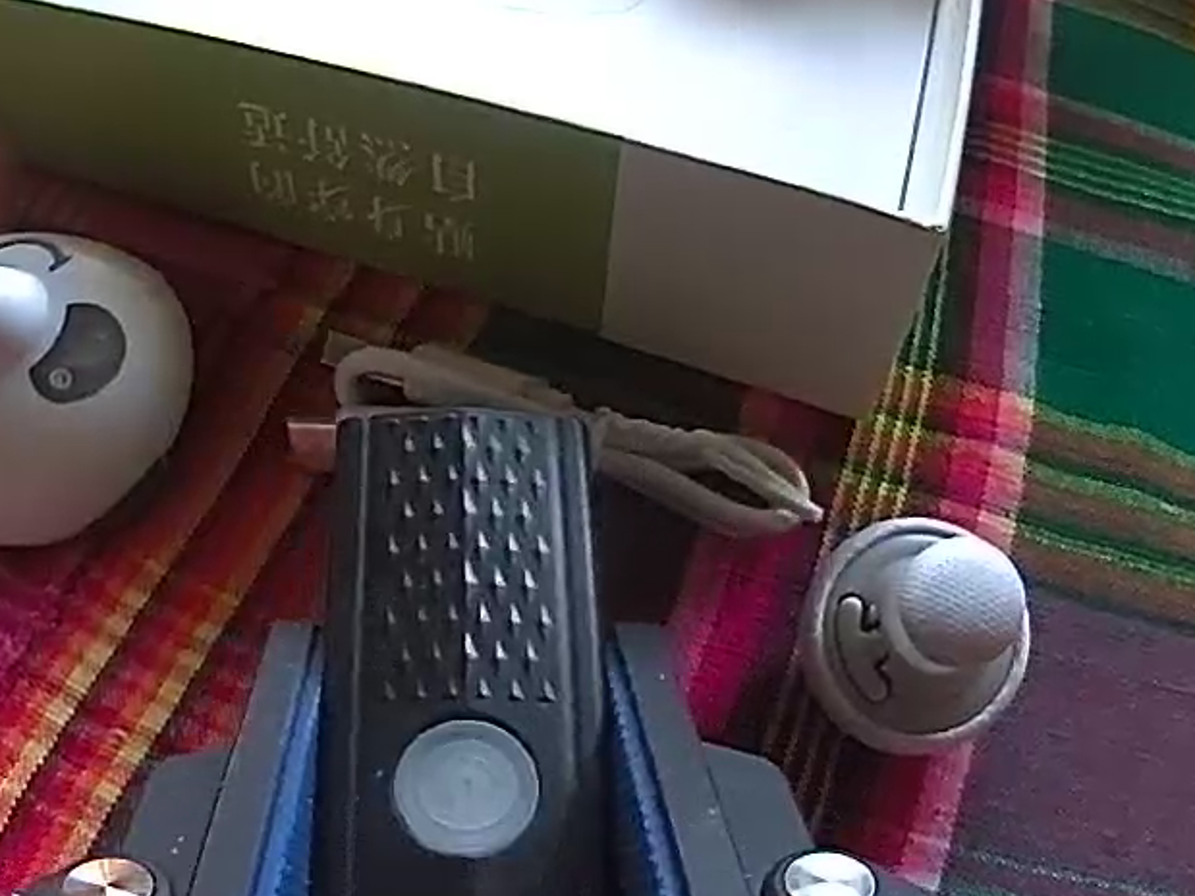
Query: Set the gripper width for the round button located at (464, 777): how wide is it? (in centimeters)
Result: 1.3cm
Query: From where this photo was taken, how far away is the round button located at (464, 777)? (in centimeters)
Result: 10.3cm
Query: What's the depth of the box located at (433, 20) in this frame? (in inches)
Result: 8.1in
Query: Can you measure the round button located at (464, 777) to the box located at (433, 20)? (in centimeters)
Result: 14.3cm
